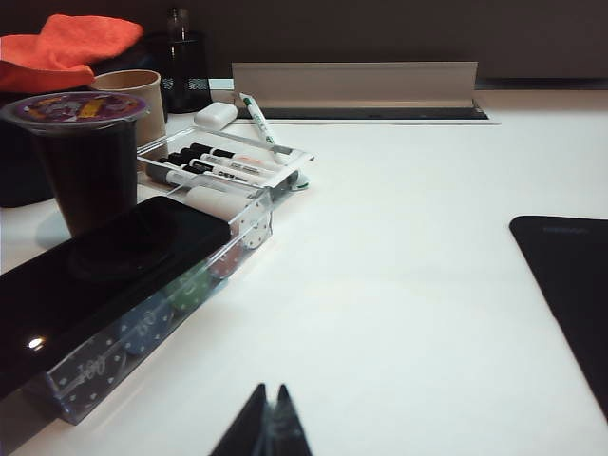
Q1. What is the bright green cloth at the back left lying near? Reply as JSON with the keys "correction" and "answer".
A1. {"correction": "The cloth is orange, not green", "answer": "a brown cup and a dark cup with a lid"}

Q2. Depth-wise, which is further back, the spot at pixel (340, 258) or the orange cloth at pixel (77, 43)?
A2. orange cloth at pixel (77, 43)

Q3. depth from camera for the spot at pixel (118, 79)
(Unit: centimeters)
A3. 46.5

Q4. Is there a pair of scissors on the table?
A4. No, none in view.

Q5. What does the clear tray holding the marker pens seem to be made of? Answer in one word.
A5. Plastic

Q6. Tell me if the dark lidded cup at pixel (86, 161) is farther away than the spot at pixel (500, 414).
A6. yes

Q7. Between the spot at pixel (2, 170) and the spot at pixel (249, 32), how much farther out is the latter in centimeters?
A7. 25.2

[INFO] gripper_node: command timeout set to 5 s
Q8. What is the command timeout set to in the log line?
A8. 5 s

